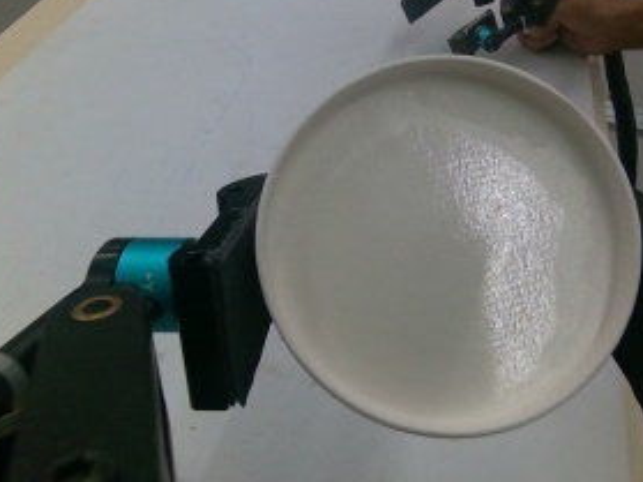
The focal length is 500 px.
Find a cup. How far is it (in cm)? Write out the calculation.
Location: (450, 243)
Endpoints: (317, 379), (581, 115)
Size in pixels = √((581 - 317)² + (379 - 115)²) = 373 px
Physical size ≈ 6.0 cm
Distance = focal length · physical size / size in pixels = 500 · 6.0 / 373 = 8.0 cm
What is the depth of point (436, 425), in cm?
7.3
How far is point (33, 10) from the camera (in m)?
0.53
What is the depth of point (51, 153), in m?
0.38
